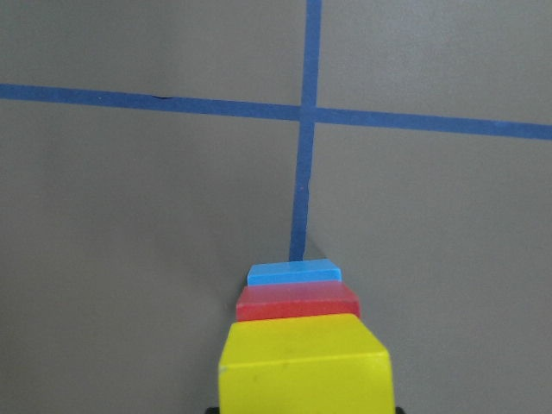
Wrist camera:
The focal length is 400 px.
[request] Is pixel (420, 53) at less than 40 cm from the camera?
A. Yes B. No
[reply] A
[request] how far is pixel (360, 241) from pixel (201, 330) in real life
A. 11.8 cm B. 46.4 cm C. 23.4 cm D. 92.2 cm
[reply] A
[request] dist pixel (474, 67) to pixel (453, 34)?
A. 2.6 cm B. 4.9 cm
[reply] A
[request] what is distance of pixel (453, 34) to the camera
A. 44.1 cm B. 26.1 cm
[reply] B
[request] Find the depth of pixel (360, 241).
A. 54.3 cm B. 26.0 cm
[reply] B
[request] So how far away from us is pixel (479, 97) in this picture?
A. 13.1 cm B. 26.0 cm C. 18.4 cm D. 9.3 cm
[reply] B
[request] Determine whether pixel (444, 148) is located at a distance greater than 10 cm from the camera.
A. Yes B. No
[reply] A
